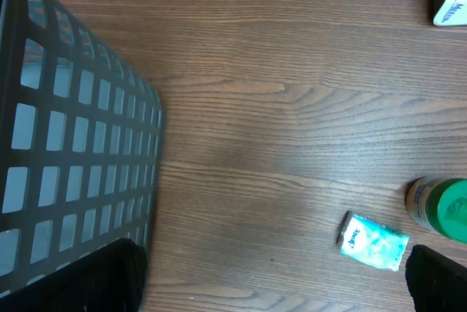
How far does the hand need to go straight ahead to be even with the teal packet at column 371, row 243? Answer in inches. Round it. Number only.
8
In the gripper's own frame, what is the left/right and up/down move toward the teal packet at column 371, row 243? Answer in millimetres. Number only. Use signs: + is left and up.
(-120, -173)
